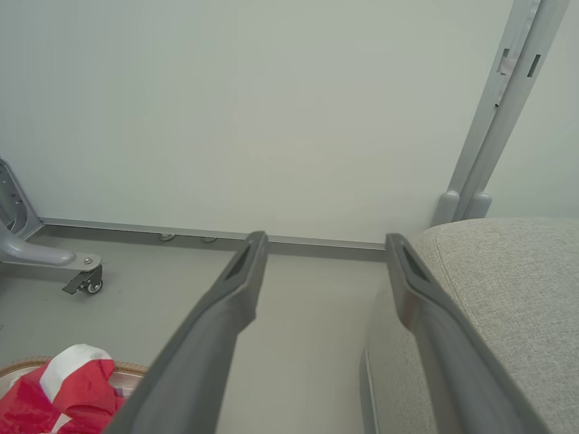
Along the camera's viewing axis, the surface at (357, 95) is 504 mm out.
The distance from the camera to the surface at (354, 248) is 705 mm.
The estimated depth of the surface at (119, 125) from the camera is 586 mm.
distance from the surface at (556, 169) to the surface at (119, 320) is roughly 921 mm
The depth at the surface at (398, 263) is 89 mm.
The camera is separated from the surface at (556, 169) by 528 mm.
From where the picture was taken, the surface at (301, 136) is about 558 mm away.
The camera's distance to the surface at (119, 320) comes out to 609 mm.
